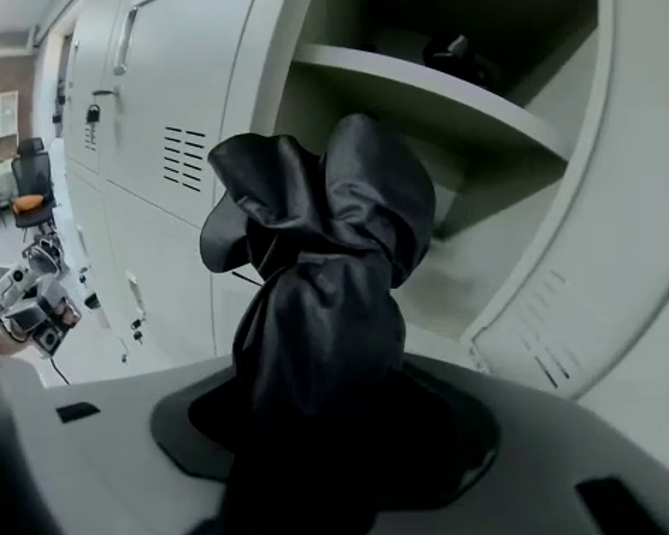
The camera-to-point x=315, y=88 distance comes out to 22.3 centimetres.
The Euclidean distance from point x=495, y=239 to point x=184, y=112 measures 40.6 centimetres.
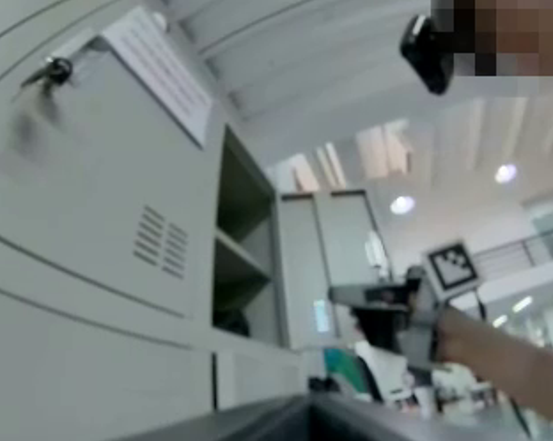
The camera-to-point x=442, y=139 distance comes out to 411.7 centimetres.
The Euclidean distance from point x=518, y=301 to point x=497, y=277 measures 84.3 centimetres.
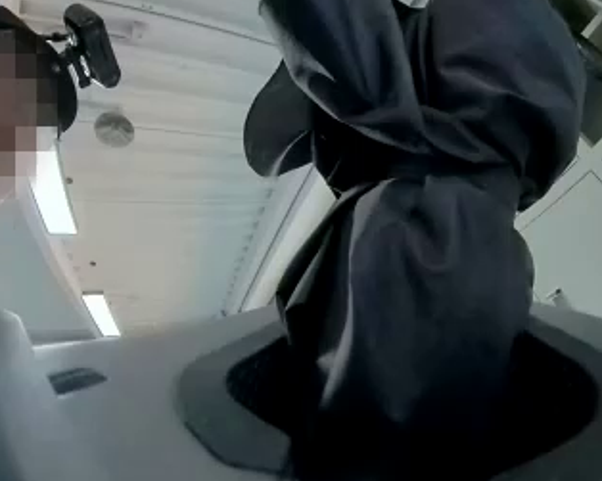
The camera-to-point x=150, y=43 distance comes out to 135.1 centimetres.
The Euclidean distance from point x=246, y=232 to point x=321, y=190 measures 119.4 centimetres.
